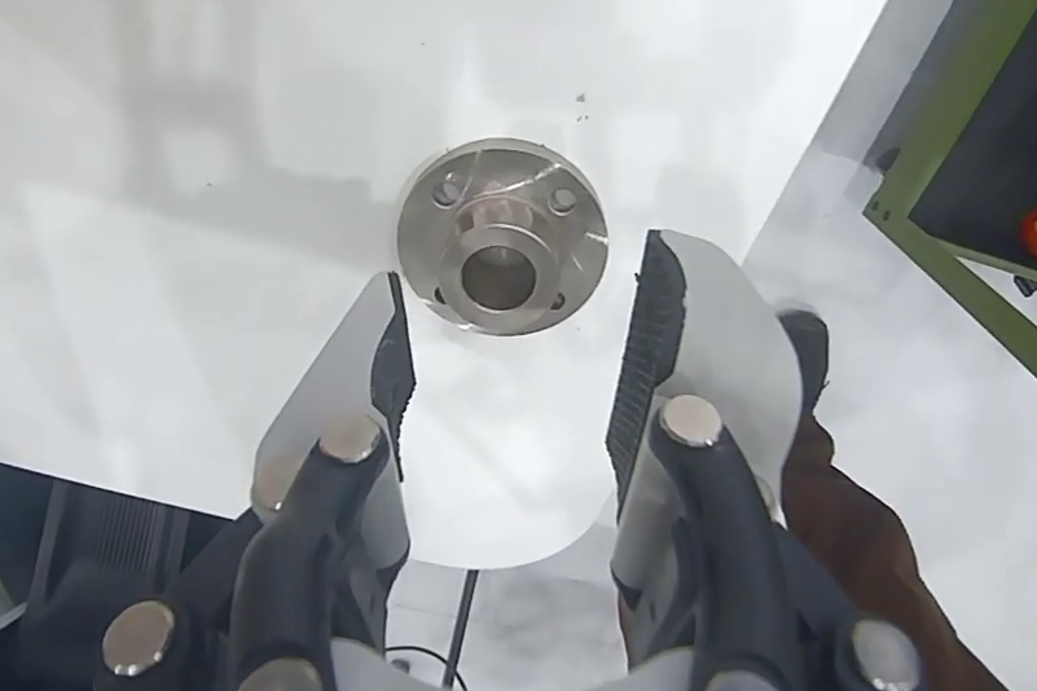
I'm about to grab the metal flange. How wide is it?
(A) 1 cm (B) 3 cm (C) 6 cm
C
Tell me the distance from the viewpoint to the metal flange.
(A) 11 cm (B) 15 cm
B
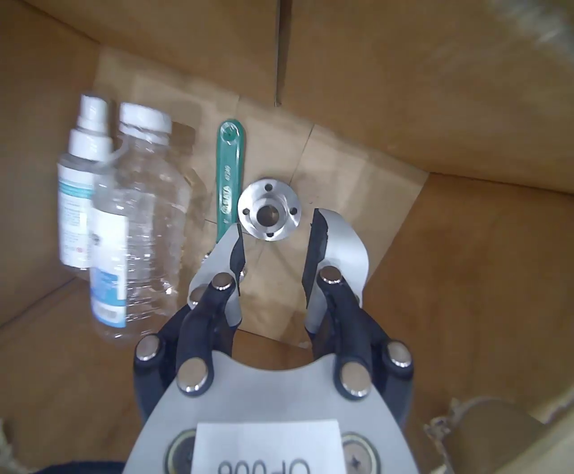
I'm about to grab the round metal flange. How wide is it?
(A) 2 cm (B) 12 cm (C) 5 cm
C
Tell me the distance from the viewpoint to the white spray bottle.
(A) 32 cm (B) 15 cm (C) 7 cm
B
